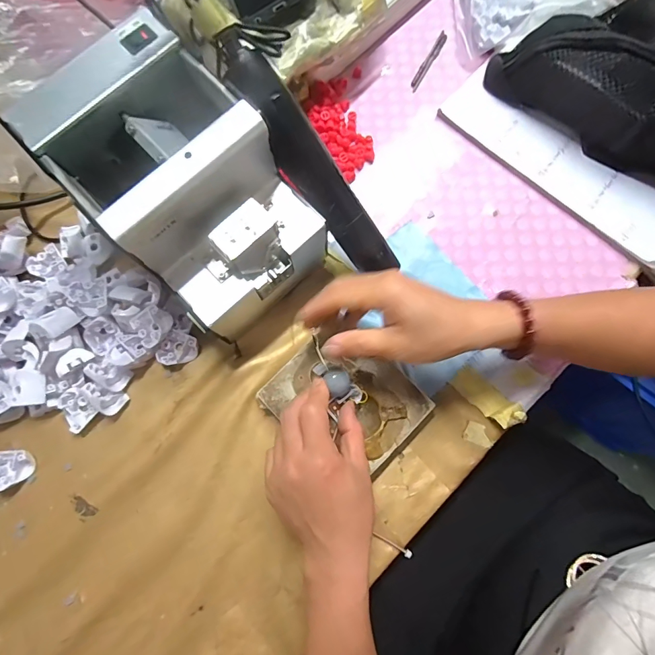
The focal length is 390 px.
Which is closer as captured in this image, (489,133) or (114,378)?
(114,378)

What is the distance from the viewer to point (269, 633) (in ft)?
1.079

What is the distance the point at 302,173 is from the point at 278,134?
0.033 meters

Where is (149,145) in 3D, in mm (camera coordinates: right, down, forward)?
(-122, -125, 269)

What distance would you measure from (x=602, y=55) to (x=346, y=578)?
0.483 metres

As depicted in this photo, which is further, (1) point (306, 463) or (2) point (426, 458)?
(2) point (426, 458)

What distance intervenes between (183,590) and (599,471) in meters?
0.468

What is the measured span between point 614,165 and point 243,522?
1.626ft

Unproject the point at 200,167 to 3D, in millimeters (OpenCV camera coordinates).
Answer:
(-80, -101, 249)

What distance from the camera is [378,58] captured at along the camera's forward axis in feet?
1.476

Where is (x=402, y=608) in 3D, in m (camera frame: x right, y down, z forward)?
(0.076, 0.286, 0.399)

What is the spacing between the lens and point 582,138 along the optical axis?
401 mm

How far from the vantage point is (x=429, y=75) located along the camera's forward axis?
0.440 meters

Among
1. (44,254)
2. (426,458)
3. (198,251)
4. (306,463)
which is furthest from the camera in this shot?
(44,254)

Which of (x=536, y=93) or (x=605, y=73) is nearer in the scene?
(x=605, y=73)

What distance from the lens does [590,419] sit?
1085 mm

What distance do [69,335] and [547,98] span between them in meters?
0.513

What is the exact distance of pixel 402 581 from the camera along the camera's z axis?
0.405 meters

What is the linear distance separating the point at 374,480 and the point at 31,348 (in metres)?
0.326

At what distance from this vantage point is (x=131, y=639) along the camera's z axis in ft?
1.077

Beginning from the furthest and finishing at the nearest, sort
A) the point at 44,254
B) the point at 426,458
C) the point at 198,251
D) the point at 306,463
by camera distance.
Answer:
1. the point at 44,254
2. the point at 426,458
3. the point at 198,251
4. the point at 306,463

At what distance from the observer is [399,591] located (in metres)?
0.404

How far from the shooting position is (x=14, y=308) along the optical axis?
0.355m
